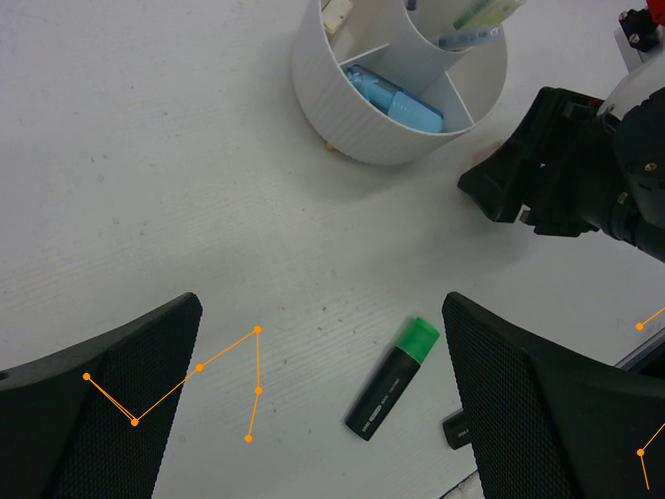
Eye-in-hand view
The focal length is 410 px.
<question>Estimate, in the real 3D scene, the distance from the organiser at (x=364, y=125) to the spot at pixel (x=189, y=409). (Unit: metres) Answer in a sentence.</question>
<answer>Between the organiser at (x=364, y=125) and the spot at pixel (x=189, y=409), the distance is 0.226 m.</answer>
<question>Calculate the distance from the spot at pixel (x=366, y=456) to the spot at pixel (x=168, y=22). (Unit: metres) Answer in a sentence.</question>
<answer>The Euclidean distance from the spot at pixel (x=366, y=456) to the spot at pixel (x=168, y=22) measures 0.368 m.</answer>
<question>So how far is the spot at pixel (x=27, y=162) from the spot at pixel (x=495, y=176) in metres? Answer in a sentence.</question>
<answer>From the spot at pixel (x=27, y=162) to the spot at pixel (x=495, y=176) it is 0.336 m.</answer>
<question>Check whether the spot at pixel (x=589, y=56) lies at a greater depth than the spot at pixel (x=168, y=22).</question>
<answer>yes</answer>
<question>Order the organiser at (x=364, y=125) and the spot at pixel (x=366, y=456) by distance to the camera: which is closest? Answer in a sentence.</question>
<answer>Between the organiser at (x=364, y=125) and the spot at pixel (x=366, y=456), the one closer to the camera is the organiser at (x=364, y=125).</answer>
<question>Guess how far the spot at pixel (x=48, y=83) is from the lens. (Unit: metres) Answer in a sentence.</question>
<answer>From the lens, the spot at pixel (x=48, y=83) is about 0.270 m away.</answer>
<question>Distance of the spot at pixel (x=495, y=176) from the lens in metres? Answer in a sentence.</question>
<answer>Measured from the camera, the spot at pixel (x=495, y=176) is 0.327 m away.</answer>
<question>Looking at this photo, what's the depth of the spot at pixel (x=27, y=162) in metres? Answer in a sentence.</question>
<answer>From the viewpoint of this photo, the spot at pixel (x=27, y=162) is 0.261 m away.</answer>
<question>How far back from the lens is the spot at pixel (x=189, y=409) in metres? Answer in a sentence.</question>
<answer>Along the camera's viewing axis, the spot at pixel (x=189, y=409) is 0.278 m out.</answer>
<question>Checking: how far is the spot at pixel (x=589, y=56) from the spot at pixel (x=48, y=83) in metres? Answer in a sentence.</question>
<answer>The 3D distance between the spot at pixel (x=589, y=56) and the spot at pixel (x=48, y=83) comes to 0.547 m.</answer>
